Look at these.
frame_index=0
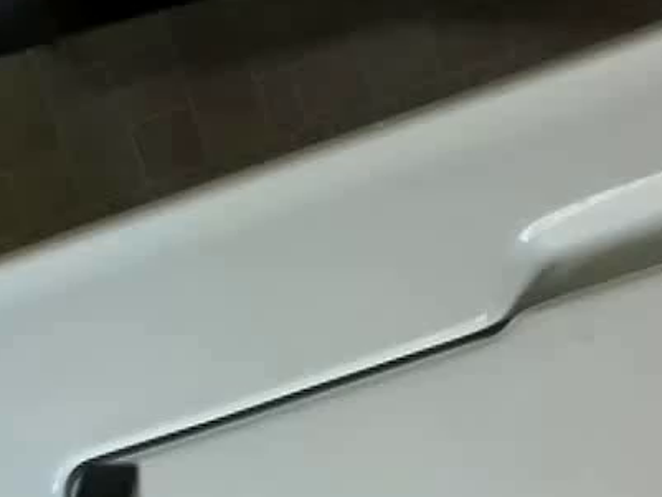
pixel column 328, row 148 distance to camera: 42.5 cm.
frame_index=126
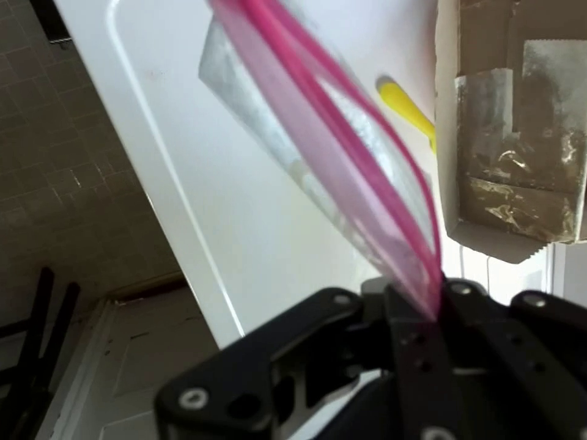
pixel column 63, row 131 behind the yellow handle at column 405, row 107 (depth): 83.1 cm.
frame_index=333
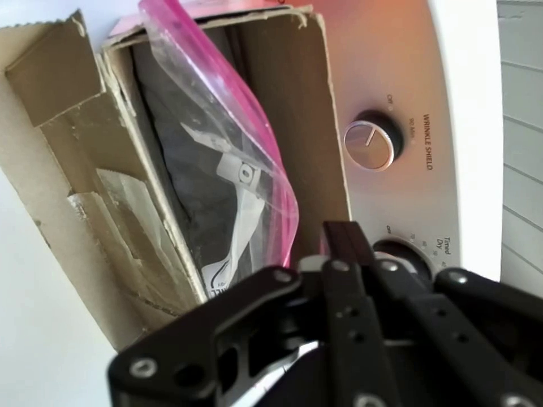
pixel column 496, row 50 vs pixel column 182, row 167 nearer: Pixel column 496, row 50.
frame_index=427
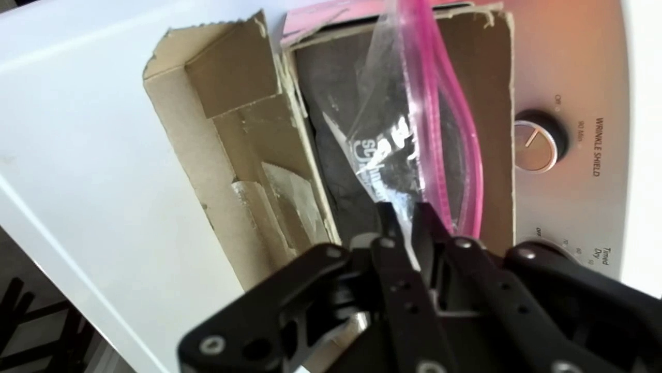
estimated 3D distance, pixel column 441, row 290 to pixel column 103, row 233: 44.0 cm.
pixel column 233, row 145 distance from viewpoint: 25.0 cm.
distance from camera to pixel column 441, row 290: 13.3 cm.
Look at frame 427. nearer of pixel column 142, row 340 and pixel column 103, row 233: Pixel column 103, row 233.
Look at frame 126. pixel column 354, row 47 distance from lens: 47.1 cm.
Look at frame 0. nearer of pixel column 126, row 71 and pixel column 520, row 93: Pixel column 520, row 93.
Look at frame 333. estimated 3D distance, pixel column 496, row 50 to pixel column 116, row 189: 27.5 cm.
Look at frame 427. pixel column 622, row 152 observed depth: 27.2 cm.
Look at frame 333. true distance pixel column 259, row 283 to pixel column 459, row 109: 25.5 cm.
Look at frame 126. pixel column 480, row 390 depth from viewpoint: 8.8 cm.
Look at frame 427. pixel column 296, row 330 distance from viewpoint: 10.1 cm.
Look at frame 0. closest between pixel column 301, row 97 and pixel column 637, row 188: Pixel column 637, row 188.
